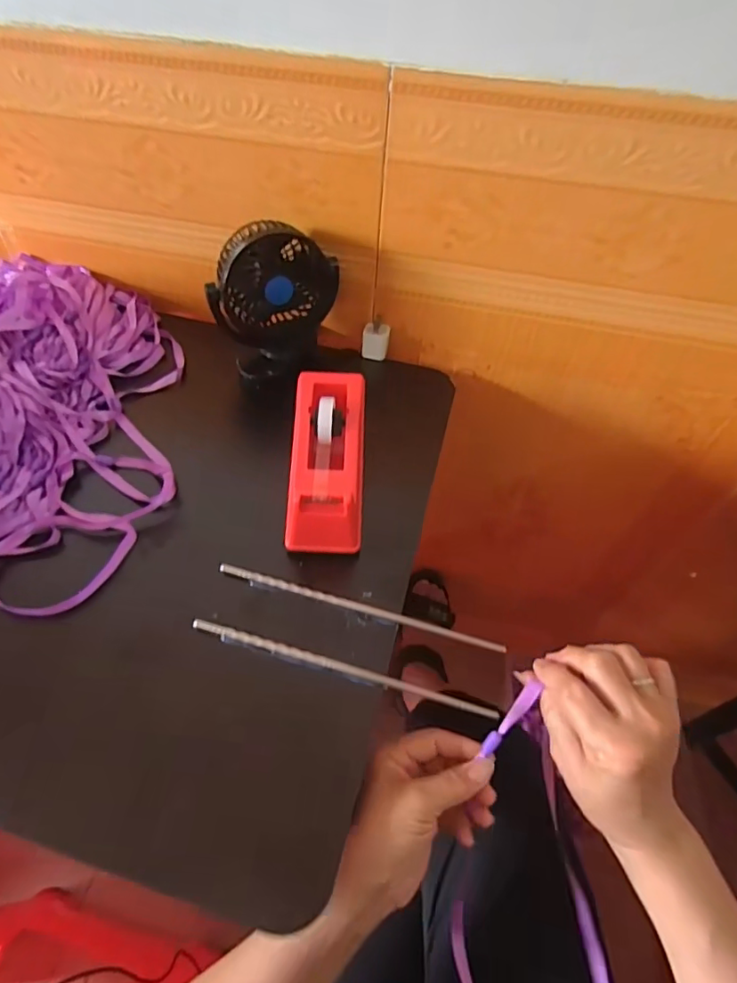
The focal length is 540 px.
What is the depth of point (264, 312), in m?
0.502
